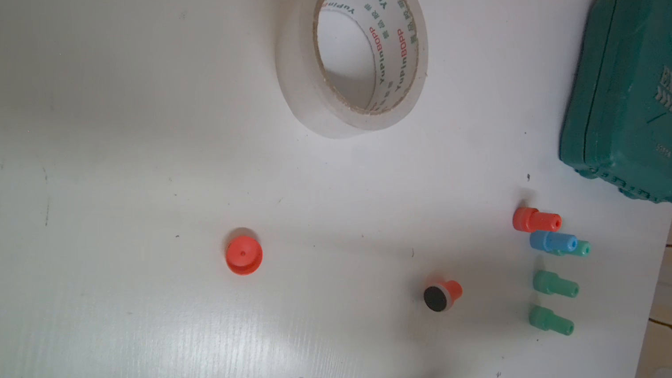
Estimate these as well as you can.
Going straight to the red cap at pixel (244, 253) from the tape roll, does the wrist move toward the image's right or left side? Left
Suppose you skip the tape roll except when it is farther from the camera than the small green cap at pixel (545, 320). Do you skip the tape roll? Yes
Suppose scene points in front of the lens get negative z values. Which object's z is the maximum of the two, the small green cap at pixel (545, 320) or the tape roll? The tape roll
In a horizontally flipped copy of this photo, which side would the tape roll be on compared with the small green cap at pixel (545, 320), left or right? Right
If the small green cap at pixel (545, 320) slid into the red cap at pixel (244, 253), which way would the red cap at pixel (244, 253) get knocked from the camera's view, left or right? Left
